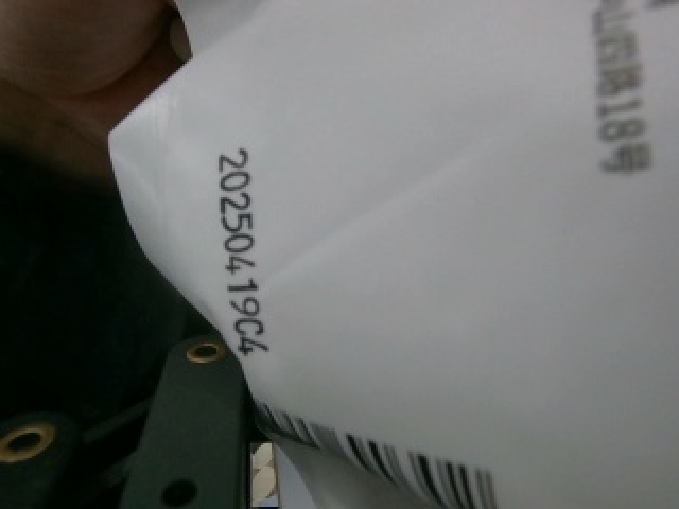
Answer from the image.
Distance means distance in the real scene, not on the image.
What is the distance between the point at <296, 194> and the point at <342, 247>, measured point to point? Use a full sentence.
distance from the point at <296, 194> to the point at <342, 247> is roughly 0.011 metres
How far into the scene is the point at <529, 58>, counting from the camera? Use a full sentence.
Along the camera's viewing axis, the point at <529, 58> is 0.058 metres out.
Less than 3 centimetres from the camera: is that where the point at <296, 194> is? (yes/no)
no
